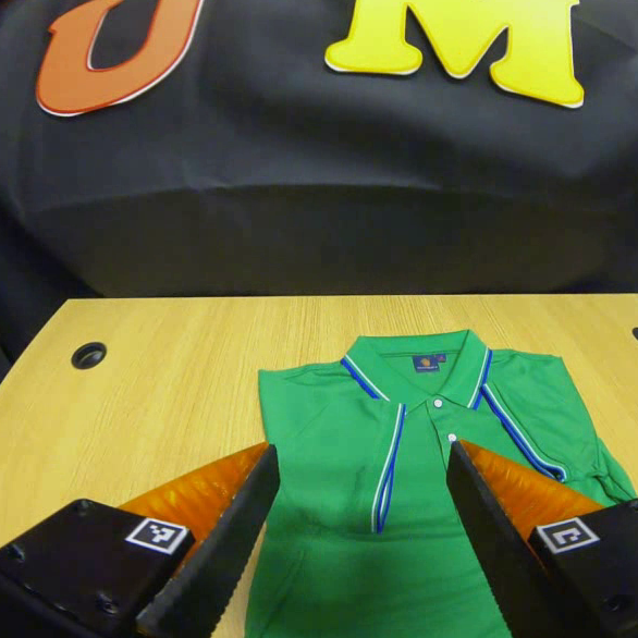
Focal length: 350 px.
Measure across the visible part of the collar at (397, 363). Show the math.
Actual size: about 16.1 cm
Edges: (342, 360), (486, 370)
Apparent size = sqrt((486 - 342)^2 + (370 - 360)^2) = 144 px
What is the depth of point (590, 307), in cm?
50.6
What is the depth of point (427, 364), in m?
0.381
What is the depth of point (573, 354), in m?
0.411
